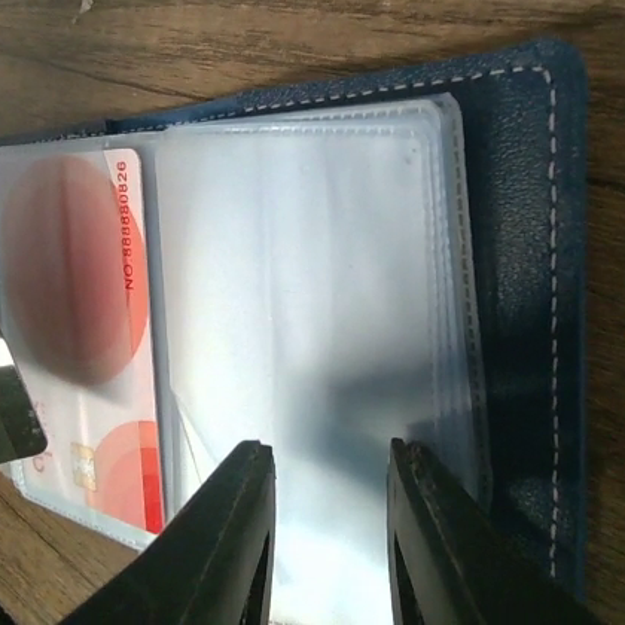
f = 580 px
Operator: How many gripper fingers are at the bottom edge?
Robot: There are two gripper fingers.
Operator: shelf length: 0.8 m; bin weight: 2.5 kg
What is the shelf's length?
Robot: The shelf is 0.8 m long.
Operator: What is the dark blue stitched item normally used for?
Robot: Storing and carrying cards
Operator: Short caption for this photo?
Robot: Gripper above an open card holder
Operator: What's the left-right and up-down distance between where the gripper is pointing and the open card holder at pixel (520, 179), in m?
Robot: Jog 0.025 metres to the right and 0.049 metres up.
